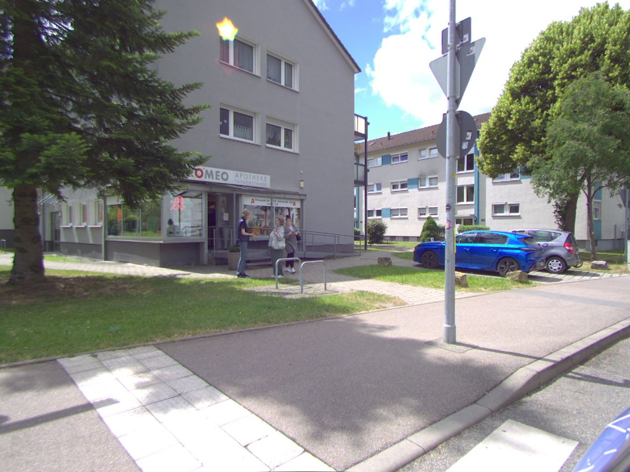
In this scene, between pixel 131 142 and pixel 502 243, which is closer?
pixel 131 142

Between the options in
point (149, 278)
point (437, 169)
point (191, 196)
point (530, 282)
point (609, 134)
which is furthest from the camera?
point (437, 169)

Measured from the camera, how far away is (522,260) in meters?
12.3

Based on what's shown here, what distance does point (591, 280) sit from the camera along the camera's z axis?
11.9m

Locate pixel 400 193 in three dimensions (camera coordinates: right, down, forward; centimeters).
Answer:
(841, -407, 3872)

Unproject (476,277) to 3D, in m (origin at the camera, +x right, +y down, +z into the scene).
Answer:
(4.68, 1.15, 11.46)

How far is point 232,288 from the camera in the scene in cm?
848

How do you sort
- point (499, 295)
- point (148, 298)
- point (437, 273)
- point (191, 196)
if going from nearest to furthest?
point (148, 298)
point (499, 295)
point (437, 273)
point (191, 196)

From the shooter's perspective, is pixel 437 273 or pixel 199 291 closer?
pixel 199 291

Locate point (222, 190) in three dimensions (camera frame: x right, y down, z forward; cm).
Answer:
(-354, -165, 1479)

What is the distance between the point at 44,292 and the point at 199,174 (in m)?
6.78

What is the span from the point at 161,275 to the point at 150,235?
138 inches

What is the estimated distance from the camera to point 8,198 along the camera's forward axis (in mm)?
22906

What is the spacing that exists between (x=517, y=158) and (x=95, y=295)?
25.2 metres

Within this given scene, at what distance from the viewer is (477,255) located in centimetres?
1320

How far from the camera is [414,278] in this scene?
11.0m

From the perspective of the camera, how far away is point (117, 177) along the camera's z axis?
810cm

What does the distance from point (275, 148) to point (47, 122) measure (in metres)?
10.9

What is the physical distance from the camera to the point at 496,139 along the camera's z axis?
24712mm

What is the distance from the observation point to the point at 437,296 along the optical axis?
827cm

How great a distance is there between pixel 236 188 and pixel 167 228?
8.74 ft

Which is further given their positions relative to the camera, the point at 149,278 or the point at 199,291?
the point at 149,278

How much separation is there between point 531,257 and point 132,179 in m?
11.4
